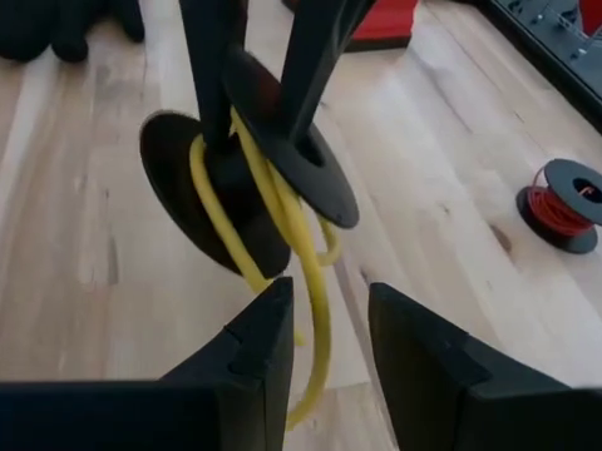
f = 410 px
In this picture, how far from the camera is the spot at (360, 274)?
23.9 centimetres.

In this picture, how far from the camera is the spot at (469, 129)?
37.4 centimetres.

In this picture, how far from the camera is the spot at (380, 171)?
30.3 centimetres.

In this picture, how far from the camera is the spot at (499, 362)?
6.5 centimetres.

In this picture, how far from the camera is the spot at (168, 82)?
30.6 centimetres.

